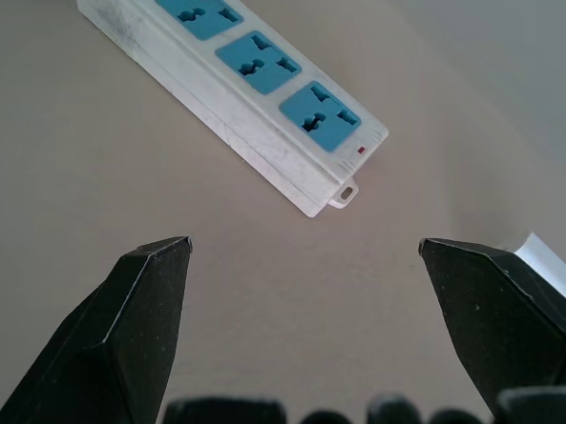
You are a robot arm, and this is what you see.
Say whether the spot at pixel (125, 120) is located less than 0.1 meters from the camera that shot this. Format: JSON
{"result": false}
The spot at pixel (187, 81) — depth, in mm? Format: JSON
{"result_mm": 199}
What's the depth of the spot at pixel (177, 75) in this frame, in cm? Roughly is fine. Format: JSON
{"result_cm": 20}
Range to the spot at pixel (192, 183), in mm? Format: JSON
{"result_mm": 195}
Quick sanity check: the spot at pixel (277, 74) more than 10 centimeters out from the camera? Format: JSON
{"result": true}
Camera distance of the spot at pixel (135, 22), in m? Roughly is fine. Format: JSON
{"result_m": 0.19}
